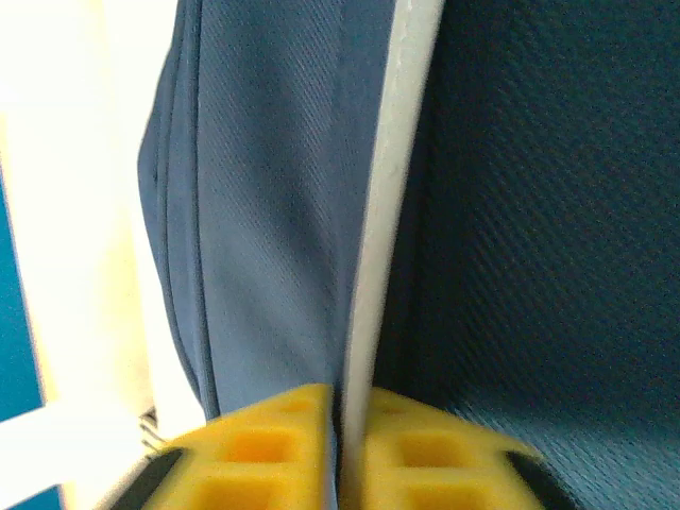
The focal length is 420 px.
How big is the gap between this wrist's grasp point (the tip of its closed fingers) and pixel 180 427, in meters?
0.60

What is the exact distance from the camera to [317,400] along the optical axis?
3.20 inches

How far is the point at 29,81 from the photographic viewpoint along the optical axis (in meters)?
0.55

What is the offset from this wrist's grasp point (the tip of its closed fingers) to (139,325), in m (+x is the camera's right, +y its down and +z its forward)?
(-0.329, 0.083, 0.592)

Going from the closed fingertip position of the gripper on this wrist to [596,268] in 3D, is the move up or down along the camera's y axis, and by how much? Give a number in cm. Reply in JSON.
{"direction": "up", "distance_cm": 3.1}

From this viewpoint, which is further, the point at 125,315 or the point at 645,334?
the point at 125,315

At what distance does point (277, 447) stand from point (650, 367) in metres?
0.07

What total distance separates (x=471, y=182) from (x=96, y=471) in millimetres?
786

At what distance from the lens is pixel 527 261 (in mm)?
77

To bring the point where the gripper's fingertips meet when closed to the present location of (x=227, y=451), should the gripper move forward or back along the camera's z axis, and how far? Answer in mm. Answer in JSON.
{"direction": "back", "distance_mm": 24}

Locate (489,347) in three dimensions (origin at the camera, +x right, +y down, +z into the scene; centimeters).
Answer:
(3.1, 1.9, 8.5)

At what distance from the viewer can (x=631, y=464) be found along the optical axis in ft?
0.25

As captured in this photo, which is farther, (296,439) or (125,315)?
(125,315)

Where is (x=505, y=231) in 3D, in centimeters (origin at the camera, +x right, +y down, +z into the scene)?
(3.1, -0.4, 7.8)

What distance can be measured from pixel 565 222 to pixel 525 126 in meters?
0.02

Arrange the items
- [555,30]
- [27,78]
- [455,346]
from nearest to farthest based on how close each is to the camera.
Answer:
[555,30]
[455,346]
[27,78]

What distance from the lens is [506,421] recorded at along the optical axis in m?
0.09

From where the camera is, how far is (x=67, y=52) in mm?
587

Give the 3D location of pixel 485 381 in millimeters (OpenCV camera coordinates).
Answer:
(31, 27, 88)

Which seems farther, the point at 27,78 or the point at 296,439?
the point at 27,78

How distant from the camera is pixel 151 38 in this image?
19.17 inches

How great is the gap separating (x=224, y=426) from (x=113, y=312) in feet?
2.21

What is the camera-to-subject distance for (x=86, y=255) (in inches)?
24.37

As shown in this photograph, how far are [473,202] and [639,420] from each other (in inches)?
1.94

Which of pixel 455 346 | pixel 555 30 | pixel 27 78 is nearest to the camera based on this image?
pixel 555 30

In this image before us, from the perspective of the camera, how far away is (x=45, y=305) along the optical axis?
582 millimetres

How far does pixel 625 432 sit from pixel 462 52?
7.5 centimetres
